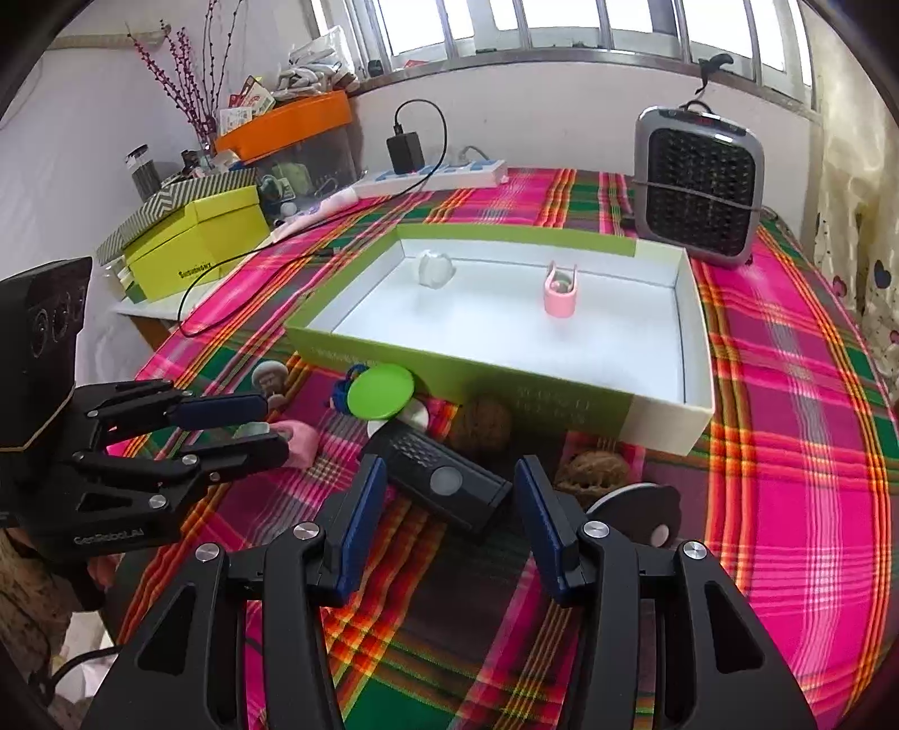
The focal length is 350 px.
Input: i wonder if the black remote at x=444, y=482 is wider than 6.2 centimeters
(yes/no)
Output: no
